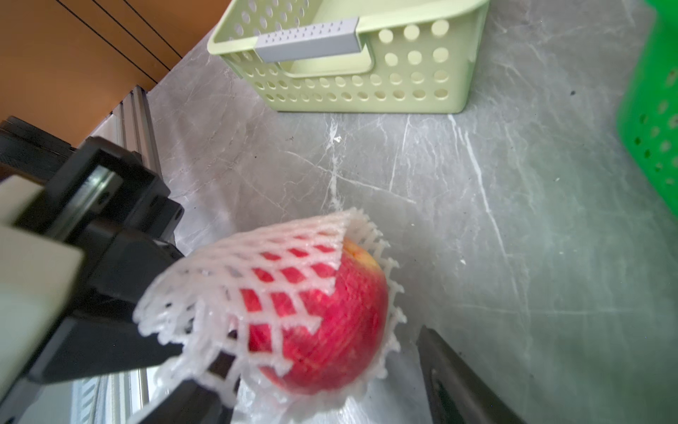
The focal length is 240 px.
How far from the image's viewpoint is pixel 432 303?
0.464 feet

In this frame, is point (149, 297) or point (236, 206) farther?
point (236, 206)

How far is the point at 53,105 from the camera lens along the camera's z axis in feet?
1.447

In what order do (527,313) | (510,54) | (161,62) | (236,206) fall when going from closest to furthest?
(527,313) < (510,54) < (236,206) < (161,62)

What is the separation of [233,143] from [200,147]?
0.197 ft

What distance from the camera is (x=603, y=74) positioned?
0.148m

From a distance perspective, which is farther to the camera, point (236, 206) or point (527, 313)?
point (236, 206)

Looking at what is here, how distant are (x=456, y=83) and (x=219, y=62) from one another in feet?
1.198

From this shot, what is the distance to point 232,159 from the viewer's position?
26.9 centimetres

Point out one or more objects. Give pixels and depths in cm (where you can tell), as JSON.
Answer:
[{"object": "half-bared apple", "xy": [341, 316], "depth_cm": 7.7}, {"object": "foam net", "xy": [257, 278]}]

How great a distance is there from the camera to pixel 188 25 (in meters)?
0.470

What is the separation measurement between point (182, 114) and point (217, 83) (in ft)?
0.236

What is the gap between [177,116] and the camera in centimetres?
36.3

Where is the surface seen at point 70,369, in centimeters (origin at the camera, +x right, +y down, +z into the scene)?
(-8.6, 5.0, 7.8)

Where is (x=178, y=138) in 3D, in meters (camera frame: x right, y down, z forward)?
(-0.217, -0.090, 0.336)

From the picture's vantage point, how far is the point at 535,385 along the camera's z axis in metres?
0.113

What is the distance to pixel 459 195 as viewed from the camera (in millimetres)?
157

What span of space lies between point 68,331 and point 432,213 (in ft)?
0.583
